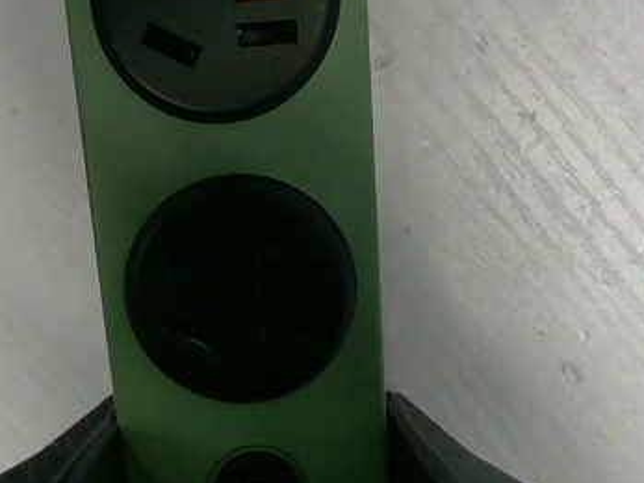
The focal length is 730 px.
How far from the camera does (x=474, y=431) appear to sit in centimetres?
14.9

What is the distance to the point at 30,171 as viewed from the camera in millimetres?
153

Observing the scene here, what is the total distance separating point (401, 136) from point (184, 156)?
48 mm

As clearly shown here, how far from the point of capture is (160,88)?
0.112 meters

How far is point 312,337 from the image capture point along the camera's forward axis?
11.7 cm

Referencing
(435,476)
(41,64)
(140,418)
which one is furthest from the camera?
(41,64)

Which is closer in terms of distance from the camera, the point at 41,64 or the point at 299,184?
the point at 299,184

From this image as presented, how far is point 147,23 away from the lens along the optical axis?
0.111 metres

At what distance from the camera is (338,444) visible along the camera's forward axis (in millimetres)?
122

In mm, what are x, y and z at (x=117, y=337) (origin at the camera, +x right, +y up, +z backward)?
(-34, -16, -119)

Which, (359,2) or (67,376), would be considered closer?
(359,2)

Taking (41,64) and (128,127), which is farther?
(41,64)

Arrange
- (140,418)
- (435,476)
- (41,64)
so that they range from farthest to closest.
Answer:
(41,64) > (140,418) > (435,476)

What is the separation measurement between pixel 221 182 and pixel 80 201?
5.2cm

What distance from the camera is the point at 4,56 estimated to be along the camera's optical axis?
0.497 ft

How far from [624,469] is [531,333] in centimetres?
3.4

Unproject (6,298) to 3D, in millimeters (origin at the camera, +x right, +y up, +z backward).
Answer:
(-69, -12, -155)

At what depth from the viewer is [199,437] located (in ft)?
0.395

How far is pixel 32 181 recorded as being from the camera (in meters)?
0.153

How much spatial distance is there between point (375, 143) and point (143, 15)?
0.175 ft

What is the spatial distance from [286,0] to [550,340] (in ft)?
0.268

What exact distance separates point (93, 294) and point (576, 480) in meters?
0.107

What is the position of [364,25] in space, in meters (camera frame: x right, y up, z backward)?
(0.006, 0.033, -0.117)
